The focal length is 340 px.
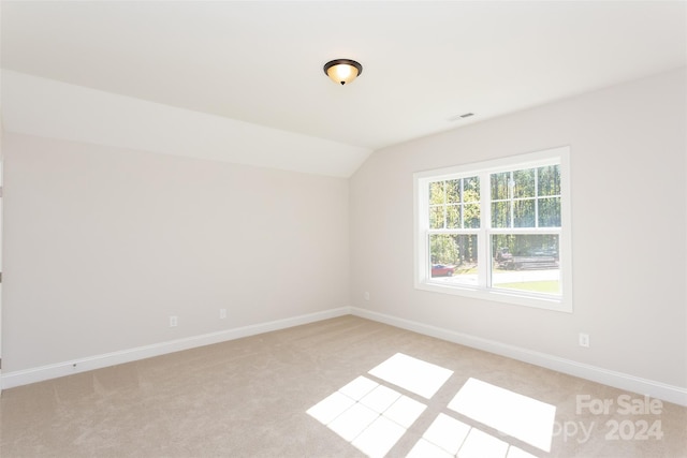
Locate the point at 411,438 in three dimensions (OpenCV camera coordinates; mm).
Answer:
(448, 1377, 2234)

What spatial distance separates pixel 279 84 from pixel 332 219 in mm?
2845

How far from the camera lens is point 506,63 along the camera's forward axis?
8.30 ft

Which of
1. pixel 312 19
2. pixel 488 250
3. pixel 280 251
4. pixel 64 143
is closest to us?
pixel 312 19

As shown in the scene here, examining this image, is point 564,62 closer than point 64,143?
Yes

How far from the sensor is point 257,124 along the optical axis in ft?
13.0

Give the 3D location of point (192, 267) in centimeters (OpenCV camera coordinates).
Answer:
(-181, 46, 407)

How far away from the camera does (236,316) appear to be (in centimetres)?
441

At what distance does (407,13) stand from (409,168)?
2825 mm

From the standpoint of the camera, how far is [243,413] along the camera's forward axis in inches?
100

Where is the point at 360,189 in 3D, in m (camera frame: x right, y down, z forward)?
(0.27, -0.64, 5.47)

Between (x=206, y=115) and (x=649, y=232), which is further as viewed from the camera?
(x=206, y=115)

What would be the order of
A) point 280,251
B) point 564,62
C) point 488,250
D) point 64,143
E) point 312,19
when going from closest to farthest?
point 312,19, point 564,62, point 64,143, point 488,250, point 280,251

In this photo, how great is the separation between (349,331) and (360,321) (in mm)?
566

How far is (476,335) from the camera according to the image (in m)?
3.93

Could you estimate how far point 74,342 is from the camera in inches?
130

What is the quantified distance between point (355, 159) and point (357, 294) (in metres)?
2.16

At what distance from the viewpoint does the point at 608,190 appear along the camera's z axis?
2980 mm

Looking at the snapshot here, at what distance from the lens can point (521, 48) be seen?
2.32 metres

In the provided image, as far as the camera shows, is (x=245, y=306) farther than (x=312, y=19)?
Yes

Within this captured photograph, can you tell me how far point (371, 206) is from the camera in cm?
527

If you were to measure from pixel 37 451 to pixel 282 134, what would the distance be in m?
3.52

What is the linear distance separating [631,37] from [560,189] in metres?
1.41
